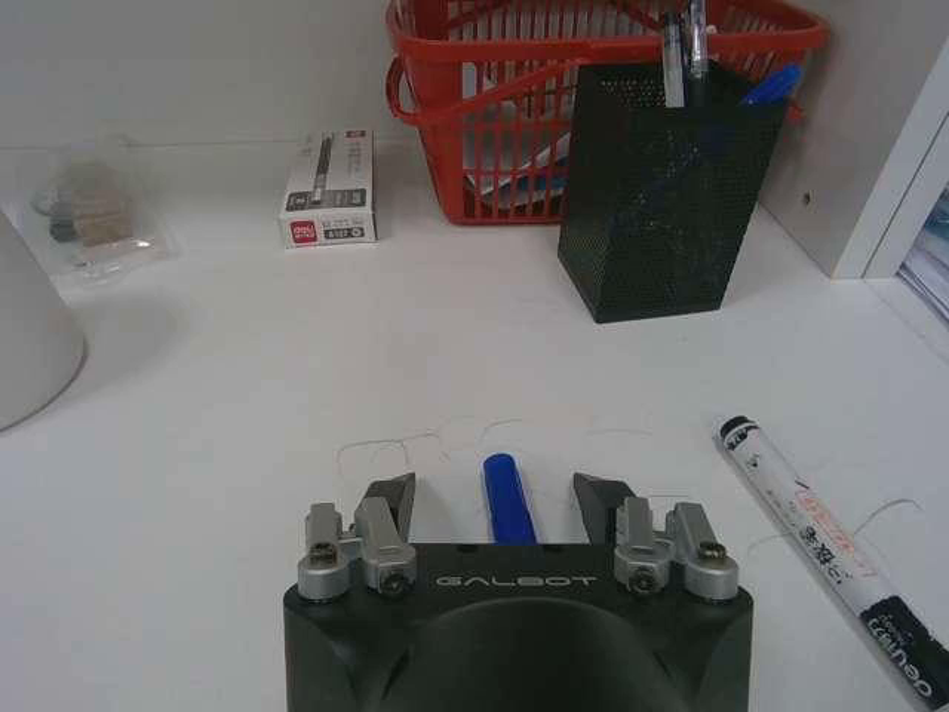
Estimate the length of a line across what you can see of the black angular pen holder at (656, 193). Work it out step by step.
True size ≈ 9.2 cm
Edges: (568, 184), (754, 204)
Apparent size = √((754 - 568)² + (204 - 184)²) = 187 px
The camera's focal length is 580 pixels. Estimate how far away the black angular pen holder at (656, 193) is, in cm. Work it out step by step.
Distance from the camera = focal length × true size / apparent size = 580 × 9.2 / 187 = 28.5 cm
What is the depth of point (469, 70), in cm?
30.6
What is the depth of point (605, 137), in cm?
26.5
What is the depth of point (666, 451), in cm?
24.2
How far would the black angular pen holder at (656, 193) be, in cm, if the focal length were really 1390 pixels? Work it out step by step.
Distance from the camera = focal length × true size / apparent size = 1390 × 9.2 / 187 = 68.4 cm
